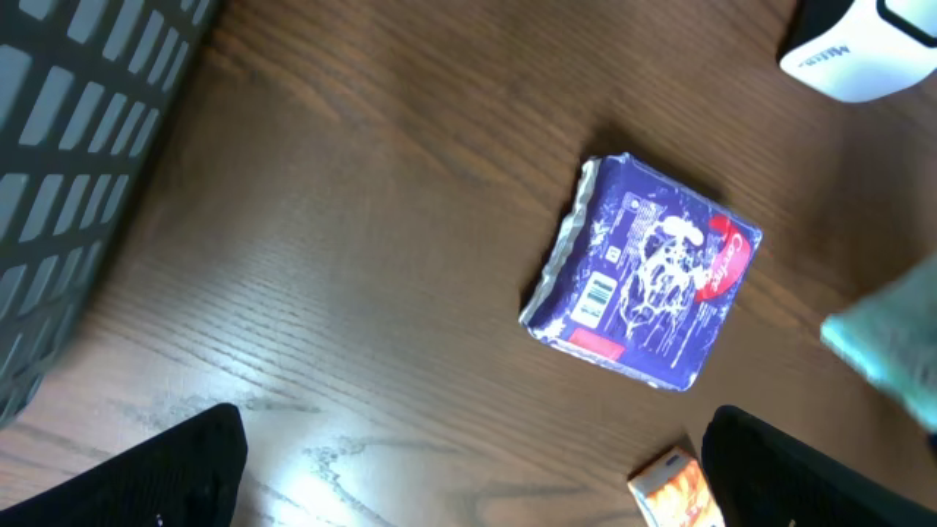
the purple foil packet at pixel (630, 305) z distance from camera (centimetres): 30
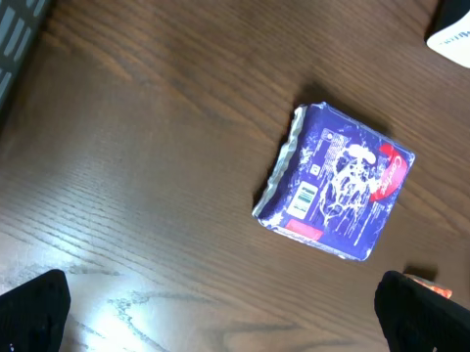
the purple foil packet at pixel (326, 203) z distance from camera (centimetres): 30
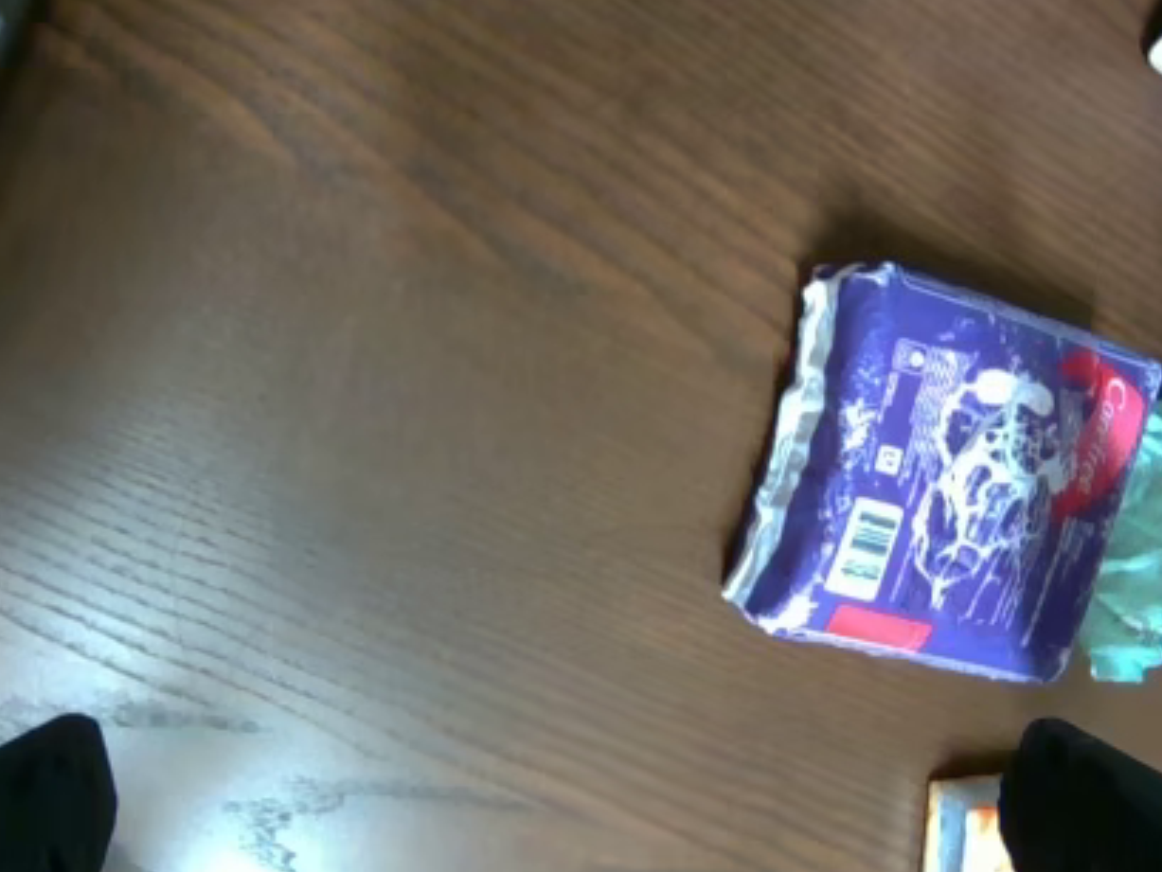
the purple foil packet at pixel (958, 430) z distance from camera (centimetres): 30
